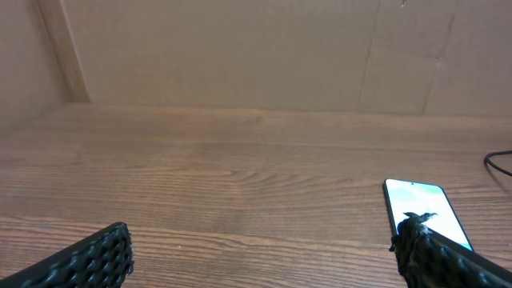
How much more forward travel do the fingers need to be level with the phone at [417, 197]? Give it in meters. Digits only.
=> 0.205
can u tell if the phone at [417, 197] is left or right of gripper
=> right
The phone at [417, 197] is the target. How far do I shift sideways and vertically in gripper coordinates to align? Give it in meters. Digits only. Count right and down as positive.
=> (0.212, 0.140)
